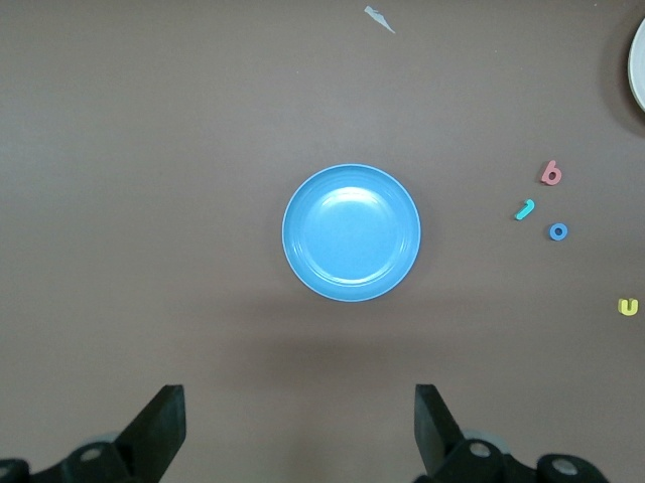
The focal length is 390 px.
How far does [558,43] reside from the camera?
0.541 metres

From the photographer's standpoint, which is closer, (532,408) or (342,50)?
(342,50)

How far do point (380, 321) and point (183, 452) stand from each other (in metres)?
0.385

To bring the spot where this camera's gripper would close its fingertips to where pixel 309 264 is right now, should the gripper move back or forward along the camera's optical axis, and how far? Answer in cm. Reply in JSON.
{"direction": "forward", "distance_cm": 41.3}

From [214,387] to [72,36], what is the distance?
57.0cm

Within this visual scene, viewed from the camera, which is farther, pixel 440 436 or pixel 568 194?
pixel 568 194

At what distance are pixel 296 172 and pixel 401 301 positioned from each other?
248mm

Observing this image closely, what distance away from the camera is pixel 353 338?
59.8 cm

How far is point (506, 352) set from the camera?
1.934 ft

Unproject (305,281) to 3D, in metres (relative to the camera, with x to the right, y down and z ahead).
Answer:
(-0.029, 0.052, 0.571)

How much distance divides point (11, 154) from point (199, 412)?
0.492 metres

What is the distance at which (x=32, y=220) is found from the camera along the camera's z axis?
60.0cm

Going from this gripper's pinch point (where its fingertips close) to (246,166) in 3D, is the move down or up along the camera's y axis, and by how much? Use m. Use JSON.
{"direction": "up", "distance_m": 0.180}

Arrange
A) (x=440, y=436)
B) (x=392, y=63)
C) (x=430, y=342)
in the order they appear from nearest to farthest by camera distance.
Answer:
(x=440, y=436) → (x=392, y=63) → (x=430, y=342)

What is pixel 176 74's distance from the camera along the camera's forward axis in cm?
56.8

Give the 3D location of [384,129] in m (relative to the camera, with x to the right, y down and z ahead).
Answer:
(0.085, -0.169, 0.564)

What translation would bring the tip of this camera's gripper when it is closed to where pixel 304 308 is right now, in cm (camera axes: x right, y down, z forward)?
(-2.1, 3.3, 43.2)

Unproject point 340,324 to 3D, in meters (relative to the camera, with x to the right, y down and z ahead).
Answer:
(0.022, 0.120, 0.596)

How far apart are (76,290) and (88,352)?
0.336 ft

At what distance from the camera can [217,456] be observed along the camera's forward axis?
0.628 meters

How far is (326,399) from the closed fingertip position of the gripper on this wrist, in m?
0.480

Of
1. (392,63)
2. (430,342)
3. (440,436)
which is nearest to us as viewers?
(440,436)

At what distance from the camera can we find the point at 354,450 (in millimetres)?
616

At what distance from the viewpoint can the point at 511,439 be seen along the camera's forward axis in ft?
1.977

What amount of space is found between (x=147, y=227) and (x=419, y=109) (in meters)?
0.442

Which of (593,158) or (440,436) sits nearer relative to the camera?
(440,436)

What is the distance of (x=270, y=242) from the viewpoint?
0.588m
